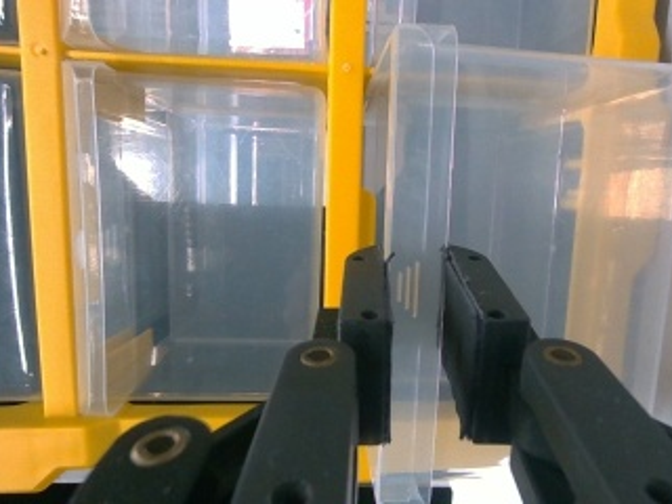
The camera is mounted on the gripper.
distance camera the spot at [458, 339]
The distance between the camera and the spot at [458, 339] comes out to 81 mm.

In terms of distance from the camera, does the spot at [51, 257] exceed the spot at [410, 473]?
Yep

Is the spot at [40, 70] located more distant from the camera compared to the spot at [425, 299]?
Yep

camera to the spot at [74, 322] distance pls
Along the camera's viewing axis, the spot at [74, 322] is 157 mm out.

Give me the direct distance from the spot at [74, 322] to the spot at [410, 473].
The actual distance between the spot at [74, 322] and the spot at [410, 473] is close to 122 mm.

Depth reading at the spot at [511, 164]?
Looking through the camera, the spot at [511, 164] is about 142 mm away.

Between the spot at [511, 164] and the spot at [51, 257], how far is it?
The distance separating the spot at [51, 257] and the spot at [511, 164] is roughly 151 mm.

